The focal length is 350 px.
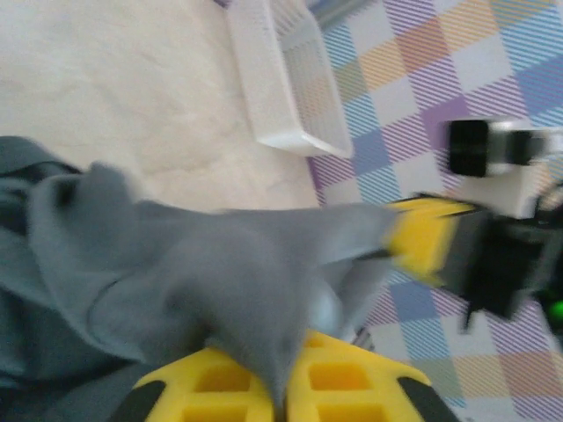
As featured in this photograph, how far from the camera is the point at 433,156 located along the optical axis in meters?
0.728

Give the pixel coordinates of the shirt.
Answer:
[221, 273]

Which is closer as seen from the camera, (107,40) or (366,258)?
(366,258)

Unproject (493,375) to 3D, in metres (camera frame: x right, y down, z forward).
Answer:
(0.443, 0.334, 0.696)

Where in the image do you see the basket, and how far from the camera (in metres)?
(286, 88), 0.534 metres

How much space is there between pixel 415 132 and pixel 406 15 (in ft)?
0.824

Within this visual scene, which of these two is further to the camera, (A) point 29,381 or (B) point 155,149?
(B) point 155,149

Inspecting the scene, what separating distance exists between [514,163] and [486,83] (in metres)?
0.556

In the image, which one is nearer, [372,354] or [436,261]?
[372,354]

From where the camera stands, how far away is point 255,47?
1.929 feet

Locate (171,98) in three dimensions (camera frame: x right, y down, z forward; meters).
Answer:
(-0.140, -0.153, 0.462)

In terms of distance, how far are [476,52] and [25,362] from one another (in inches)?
32.70

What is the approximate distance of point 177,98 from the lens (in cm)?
47.0

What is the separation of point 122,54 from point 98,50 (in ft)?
0.105

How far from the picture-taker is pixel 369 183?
79.6 centimetres

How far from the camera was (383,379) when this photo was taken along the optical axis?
0.063 metres

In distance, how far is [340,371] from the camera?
2.79 inches

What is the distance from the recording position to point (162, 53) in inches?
18.48

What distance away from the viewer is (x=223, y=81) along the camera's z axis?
1.906ft
